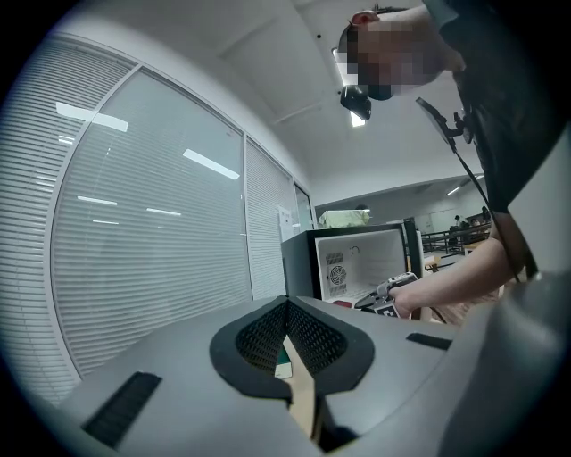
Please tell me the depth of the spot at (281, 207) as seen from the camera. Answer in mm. about 1615 mm
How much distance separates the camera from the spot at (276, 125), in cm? about 199.0 cm
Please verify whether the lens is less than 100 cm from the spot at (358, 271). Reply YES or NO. YES
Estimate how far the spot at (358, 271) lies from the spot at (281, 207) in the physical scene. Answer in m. about 1.201 m
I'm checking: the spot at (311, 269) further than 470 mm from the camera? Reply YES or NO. NO
